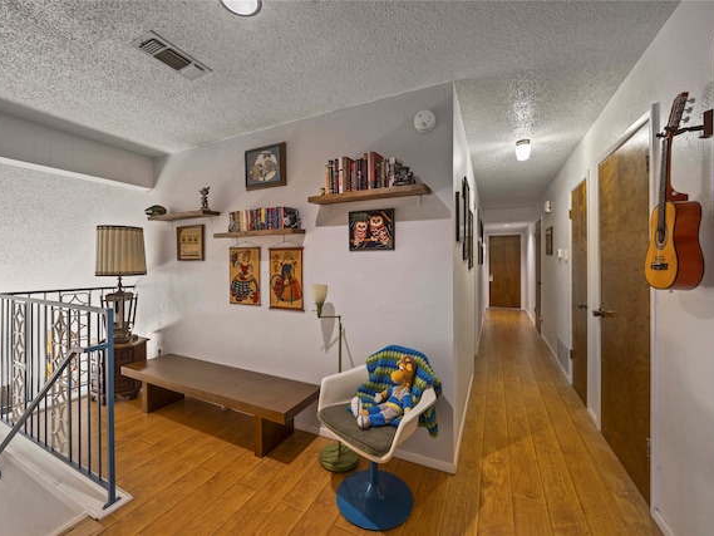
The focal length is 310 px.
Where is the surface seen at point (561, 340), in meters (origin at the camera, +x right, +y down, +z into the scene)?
(2.48, 0.88, 3.87)

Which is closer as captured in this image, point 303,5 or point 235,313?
point 303,5

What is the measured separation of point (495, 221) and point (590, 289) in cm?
473

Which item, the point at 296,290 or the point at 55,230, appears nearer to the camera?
the point at 296,290

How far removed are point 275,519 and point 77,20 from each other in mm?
2697

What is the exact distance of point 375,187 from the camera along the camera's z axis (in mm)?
2126

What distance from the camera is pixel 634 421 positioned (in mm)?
1947

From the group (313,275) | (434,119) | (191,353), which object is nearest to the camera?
(434,119)

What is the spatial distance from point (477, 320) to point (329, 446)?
134 inches

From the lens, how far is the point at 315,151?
2486mm

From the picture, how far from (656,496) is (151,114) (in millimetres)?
4086

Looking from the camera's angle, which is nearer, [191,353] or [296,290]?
[296,290]

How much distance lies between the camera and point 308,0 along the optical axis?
1370mm

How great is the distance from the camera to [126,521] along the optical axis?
1.61 meters

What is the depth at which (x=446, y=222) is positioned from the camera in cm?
205

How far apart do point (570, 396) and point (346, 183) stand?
120 inches

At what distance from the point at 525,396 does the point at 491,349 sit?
1.67 m

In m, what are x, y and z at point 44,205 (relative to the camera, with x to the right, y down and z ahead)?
(-3.21, -0.64, 3.06)

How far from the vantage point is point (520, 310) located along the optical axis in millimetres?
8351

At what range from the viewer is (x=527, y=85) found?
2130 millimetres

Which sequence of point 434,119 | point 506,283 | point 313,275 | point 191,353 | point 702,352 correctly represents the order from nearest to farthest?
point 702,352 → point 434,119 → point 313,275 → point 191,353 → point 506,283

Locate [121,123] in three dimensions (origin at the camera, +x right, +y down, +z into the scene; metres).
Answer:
(-2.03, -1.24, 2.58)

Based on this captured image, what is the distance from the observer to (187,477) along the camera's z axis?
1.95 meters
